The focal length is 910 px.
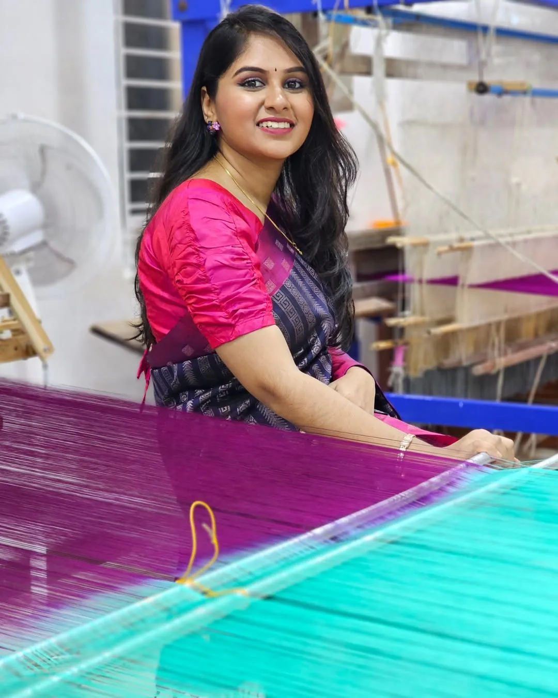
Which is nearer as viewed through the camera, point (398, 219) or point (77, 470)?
point (77, 470)

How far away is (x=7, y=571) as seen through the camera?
36.3 inches

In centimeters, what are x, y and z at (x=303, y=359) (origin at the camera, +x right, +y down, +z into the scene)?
(4, 2, 147)

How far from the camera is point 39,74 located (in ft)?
13.6

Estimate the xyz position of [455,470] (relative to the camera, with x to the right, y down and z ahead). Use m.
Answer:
(0.22, 0.15, 1.11)

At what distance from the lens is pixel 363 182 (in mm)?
5457

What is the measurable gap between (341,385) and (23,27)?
321cm

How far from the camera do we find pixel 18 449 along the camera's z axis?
50.3 inches

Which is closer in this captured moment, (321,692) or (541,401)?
(321,692)

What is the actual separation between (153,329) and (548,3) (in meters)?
2.63

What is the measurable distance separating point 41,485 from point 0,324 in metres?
1.52

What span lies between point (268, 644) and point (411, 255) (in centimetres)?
283

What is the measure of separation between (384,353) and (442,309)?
2.49ft

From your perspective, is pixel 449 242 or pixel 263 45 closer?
pixel 263 45

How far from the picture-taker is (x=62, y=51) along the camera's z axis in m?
4.24

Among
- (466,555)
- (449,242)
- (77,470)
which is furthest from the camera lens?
(449,242)

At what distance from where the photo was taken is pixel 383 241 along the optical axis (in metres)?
4.00

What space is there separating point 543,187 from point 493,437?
8.67 ft

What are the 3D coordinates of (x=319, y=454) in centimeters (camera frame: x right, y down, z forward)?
(5, 14, 118)

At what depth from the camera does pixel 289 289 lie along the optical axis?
1.46 metres

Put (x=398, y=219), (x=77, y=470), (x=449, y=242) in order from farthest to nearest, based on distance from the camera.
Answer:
(x=398, y=219) → (x=449, y=242) → (x=77, y=470)

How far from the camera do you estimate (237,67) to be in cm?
140

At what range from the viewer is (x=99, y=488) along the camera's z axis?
43.8 inches
